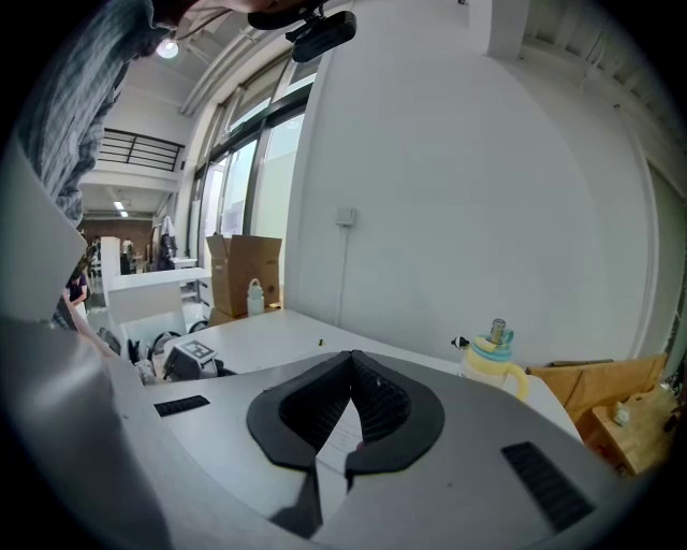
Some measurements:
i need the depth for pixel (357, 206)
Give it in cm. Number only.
73.3

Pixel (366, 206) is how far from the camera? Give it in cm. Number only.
71.5

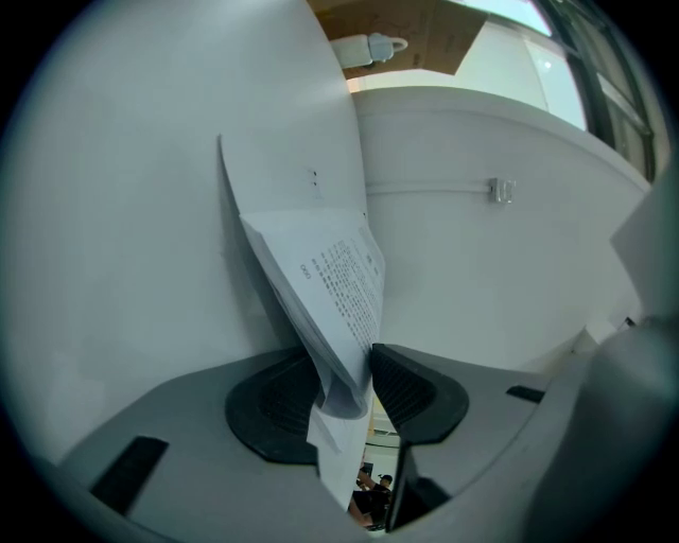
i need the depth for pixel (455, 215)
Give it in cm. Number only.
50.0

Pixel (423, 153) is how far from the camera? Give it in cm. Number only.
44.3

